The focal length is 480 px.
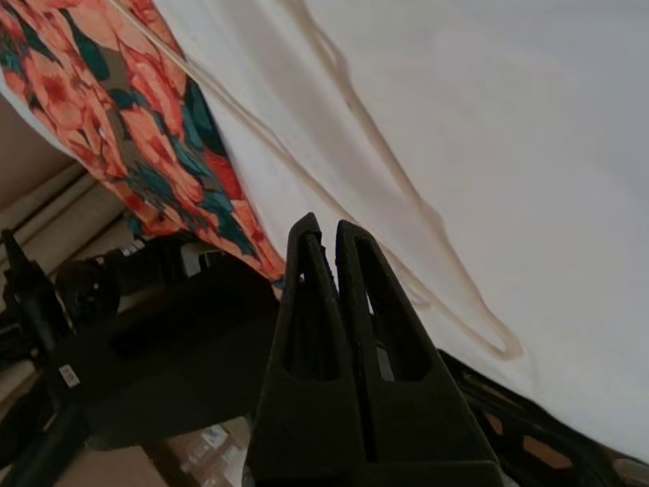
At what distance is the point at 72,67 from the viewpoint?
0.39 meters

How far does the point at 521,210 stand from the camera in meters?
0.16

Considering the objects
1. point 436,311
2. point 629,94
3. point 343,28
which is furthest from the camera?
point 436,311

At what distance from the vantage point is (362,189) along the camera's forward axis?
216mm

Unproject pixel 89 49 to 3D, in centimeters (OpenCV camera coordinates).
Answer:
(-16.5, -13.6, 32.6)

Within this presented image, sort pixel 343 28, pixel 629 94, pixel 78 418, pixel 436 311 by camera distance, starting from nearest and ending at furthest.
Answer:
pixel 629 94 < pixel 343 28 < pixel 436 311 < pixel 78 418

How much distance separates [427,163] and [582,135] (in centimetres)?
5.6

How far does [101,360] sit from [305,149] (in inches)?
14.61

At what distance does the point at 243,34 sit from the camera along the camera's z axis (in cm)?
19.4

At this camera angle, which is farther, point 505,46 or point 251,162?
point 251,162

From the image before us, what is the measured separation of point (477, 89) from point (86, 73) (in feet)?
1.12

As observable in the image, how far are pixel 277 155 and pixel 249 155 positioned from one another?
31 mm

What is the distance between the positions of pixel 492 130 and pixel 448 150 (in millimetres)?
20

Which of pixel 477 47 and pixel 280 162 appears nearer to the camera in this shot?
pixel 477 47

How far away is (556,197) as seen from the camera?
14.5 cm

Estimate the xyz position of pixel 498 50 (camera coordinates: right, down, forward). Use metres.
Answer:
(0.044, -0.049, 0.124)

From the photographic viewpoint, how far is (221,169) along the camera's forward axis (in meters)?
0.31

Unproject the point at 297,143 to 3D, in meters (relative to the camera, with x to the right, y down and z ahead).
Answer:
(-0.013, -0.047, 0.228)

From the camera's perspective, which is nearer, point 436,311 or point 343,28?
point 343,28

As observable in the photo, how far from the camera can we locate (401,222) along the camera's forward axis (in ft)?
0.69

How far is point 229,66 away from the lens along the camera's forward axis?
221 mm

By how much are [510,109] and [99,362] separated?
0.47 meters

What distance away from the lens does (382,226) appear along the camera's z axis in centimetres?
22.6
